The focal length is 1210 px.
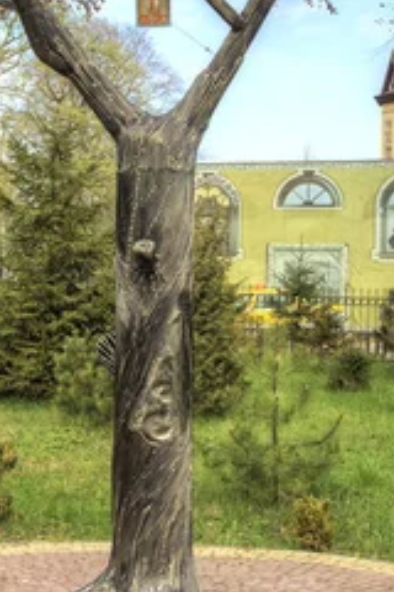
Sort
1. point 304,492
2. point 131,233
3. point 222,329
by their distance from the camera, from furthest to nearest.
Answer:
point 222,329 → point 304,492 → point 131,233

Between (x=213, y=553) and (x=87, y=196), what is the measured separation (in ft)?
31.9

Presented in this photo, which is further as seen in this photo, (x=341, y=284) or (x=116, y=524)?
(x=341, y=284)

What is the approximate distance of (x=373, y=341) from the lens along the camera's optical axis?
24.8 metres

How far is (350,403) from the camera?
18394mm

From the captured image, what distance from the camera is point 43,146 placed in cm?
1828

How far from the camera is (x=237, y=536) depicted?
987 cm

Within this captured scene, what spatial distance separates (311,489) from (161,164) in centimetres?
507

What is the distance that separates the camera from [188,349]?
651cm

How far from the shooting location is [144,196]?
6414 millimetres

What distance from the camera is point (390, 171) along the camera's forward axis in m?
32.5

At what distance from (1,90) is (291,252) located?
11715mm

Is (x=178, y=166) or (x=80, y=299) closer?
(x=178, y=166)

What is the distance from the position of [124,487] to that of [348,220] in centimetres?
2685

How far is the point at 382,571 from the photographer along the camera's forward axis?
8805 millimetres

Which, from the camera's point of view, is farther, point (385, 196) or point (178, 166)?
point (385, 196)

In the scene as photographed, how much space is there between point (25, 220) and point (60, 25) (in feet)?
36.0

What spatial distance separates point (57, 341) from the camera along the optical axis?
682 inches

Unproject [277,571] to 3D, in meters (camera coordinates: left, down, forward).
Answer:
(-0.55, 1.88, 8.73)

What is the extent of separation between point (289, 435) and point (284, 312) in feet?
28.7

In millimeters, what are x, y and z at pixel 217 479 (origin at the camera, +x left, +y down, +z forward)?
(-186, 1650, 11358)

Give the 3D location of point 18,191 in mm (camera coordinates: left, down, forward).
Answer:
(2659, -1554, 17912)

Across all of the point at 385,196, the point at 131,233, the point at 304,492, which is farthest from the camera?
the point at 385,196
